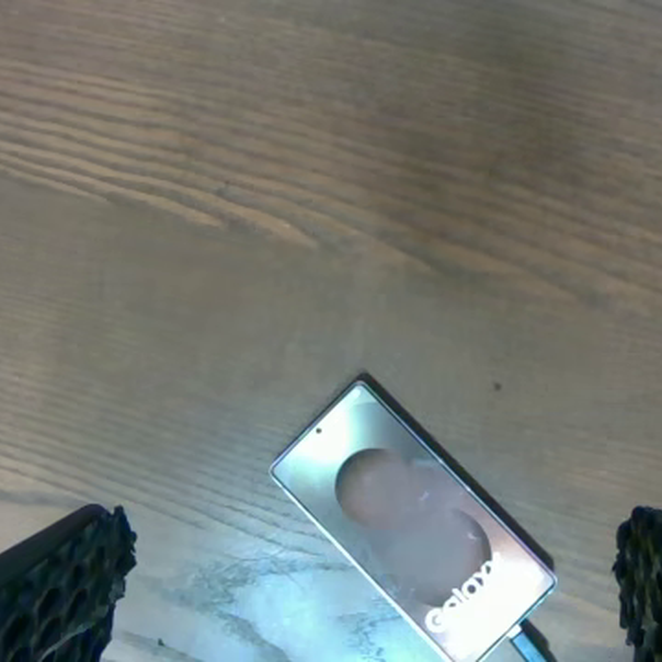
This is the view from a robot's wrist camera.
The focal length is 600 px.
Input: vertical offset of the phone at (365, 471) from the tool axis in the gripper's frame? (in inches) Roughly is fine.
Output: Down 6 inches.
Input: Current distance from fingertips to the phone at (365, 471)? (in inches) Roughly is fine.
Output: Around 10 inches.
